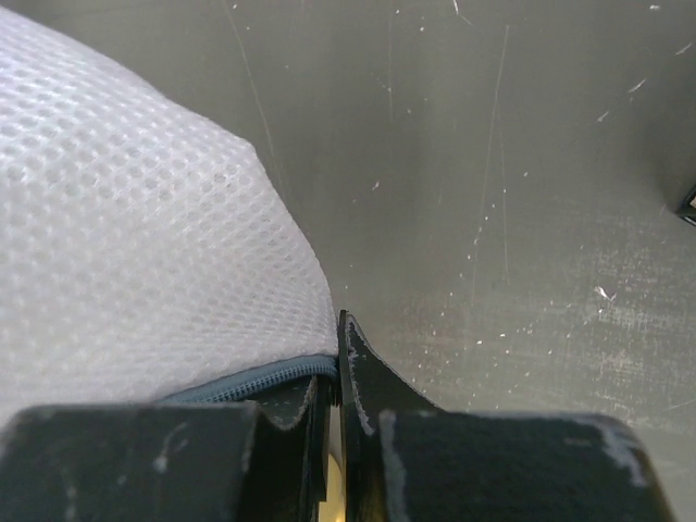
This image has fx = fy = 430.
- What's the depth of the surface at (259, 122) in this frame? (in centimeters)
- 33 cm
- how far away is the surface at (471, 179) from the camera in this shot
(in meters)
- 0.28 m
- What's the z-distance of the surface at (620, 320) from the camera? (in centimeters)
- 26 cm
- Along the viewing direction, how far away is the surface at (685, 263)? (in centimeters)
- 25 cm
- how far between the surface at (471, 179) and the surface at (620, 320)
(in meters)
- 0.13 m
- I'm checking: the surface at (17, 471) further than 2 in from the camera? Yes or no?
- no
